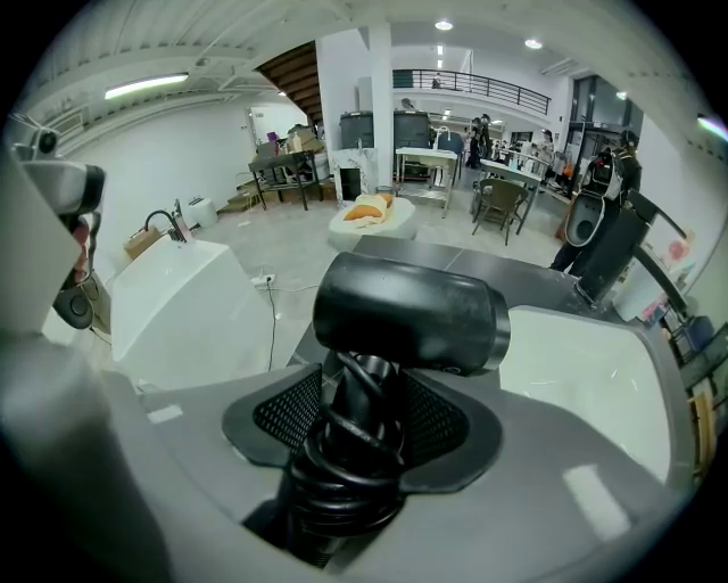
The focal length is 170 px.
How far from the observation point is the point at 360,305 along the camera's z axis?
0.279 ft

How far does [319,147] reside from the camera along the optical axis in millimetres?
2442

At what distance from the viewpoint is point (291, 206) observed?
2.603m

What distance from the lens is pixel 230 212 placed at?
2.939m

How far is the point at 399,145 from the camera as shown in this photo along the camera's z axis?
6.420ft

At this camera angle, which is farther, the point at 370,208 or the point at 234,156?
the point at 234,156

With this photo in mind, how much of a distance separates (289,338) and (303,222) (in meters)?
1.657

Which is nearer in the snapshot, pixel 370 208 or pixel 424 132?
pixel 370 208

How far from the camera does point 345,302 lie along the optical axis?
0.284 ft

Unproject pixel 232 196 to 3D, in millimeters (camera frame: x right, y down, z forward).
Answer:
(-3138, -2115, 3275)

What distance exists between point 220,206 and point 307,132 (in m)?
2.633

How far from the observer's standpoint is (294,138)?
2.011 metres

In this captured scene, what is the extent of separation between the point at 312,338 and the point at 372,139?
276.1 centimetres

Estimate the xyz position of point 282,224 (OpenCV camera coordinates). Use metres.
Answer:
(-1.096, -0.811, 2.148)

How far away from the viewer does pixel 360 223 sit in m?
1.439

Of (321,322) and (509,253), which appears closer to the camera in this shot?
(321,322)

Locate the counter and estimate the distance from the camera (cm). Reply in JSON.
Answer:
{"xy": [501, 272], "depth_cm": 20.7}

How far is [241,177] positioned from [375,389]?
516.4cm
